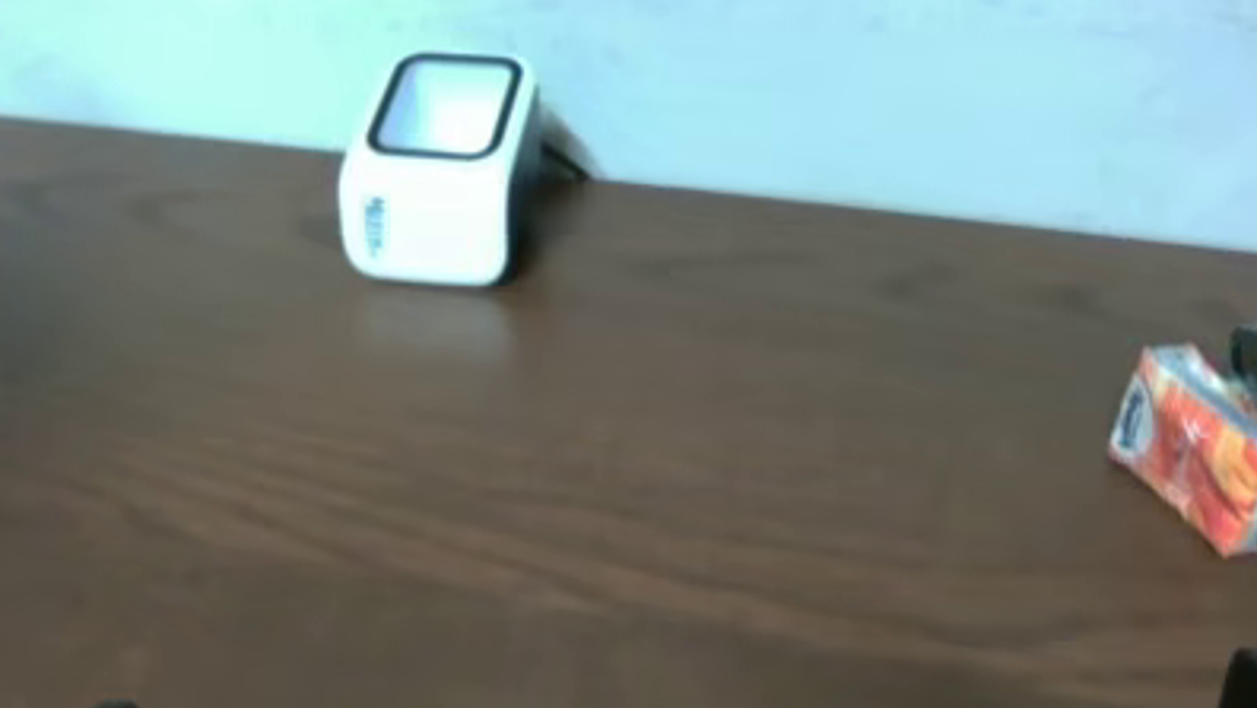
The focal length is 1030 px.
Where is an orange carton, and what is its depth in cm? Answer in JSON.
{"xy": [1201, 442], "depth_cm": 38.3}
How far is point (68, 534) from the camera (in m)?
0.39
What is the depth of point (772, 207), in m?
0.63
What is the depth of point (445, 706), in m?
0.33
